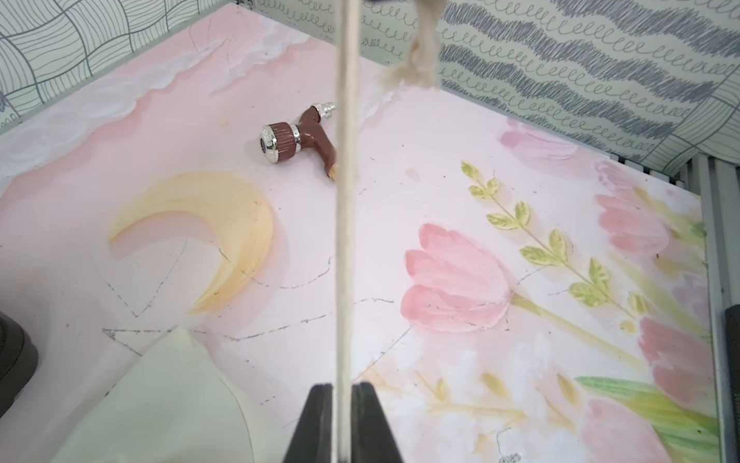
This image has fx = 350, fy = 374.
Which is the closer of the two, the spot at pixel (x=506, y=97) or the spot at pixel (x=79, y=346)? the spot at pixel (x=79, y=346)
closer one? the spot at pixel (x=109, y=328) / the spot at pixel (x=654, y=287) the spot at pixel (x=109, y=328)
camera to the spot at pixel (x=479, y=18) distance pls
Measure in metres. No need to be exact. about 0.48 meters
